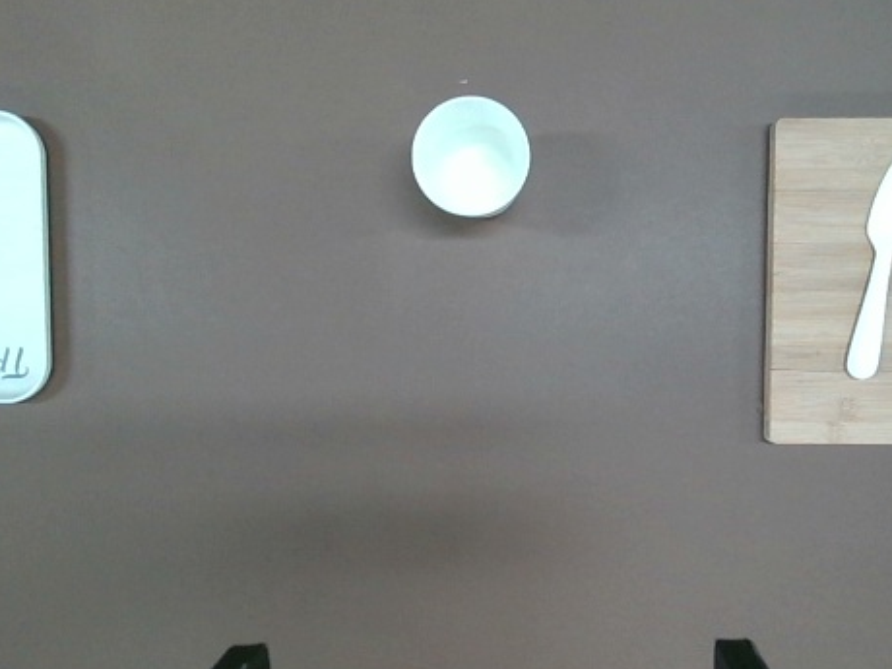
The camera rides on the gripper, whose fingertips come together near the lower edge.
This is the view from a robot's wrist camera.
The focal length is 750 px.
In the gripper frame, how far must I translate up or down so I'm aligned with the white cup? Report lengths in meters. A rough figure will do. 0.18 m up
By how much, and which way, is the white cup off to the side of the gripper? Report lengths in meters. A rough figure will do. 0.04 m to the left
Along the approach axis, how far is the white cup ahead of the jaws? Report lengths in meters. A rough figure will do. ~0.38 m
